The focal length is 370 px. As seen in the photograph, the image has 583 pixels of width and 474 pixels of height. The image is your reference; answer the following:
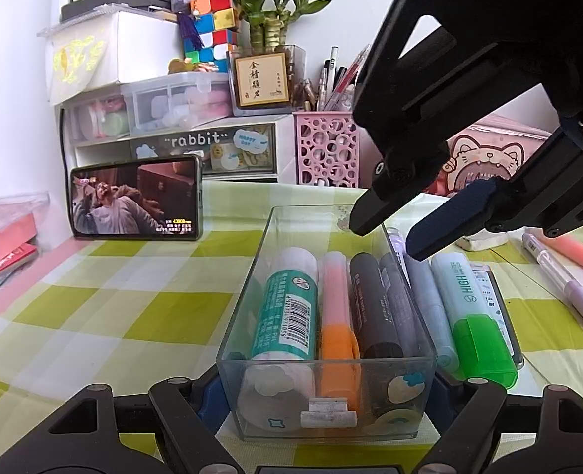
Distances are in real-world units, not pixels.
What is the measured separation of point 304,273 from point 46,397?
0.15 metres

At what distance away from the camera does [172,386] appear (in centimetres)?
9.0

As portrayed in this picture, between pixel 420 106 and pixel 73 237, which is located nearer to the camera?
pixel 420 106

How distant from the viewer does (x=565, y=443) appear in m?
0.05

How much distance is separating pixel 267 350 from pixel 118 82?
0.894 ft

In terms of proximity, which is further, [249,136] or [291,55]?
[291,55]

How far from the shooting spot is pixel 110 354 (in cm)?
18.2

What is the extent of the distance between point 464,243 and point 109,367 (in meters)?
0.27

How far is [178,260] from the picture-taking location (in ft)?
0.95

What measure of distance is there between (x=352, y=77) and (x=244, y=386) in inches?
13.87

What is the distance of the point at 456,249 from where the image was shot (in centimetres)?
28.2

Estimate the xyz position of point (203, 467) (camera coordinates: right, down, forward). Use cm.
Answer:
(-1.8, 4.2, 5.8)

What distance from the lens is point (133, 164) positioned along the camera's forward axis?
1.070ft

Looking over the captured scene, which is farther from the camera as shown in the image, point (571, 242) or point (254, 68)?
point (254, 68)

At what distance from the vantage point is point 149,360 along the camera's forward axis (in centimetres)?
17.8

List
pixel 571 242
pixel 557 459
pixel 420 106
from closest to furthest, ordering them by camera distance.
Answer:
pixel 557 459, pixel 420 106, pixel 571 242

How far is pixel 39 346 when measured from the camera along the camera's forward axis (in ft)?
0.62

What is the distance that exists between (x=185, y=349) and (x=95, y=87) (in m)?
0.25

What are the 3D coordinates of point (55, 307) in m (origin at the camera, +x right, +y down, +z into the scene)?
(-0.176, 0.046, 0.231)

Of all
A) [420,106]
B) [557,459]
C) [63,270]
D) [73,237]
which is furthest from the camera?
[73,237]

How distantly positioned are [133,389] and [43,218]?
1.676 ft

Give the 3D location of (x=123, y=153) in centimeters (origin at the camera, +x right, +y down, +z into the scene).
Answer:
(-17.0, -8.6, 34.1)

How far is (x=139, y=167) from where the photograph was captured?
32.5 cm
